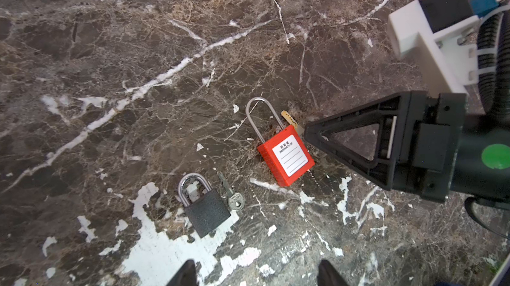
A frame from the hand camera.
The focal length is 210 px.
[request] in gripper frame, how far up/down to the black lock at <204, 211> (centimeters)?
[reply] 3.8 cm down
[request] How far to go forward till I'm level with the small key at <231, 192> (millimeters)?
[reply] 104 mm
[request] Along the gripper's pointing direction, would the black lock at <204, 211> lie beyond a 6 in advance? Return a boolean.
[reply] false
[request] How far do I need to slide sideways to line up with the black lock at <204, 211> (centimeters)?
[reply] 4.2 cm to the left
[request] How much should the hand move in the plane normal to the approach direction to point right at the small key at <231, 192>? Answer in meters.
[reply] 0.021 m to the left / 0.037 m down
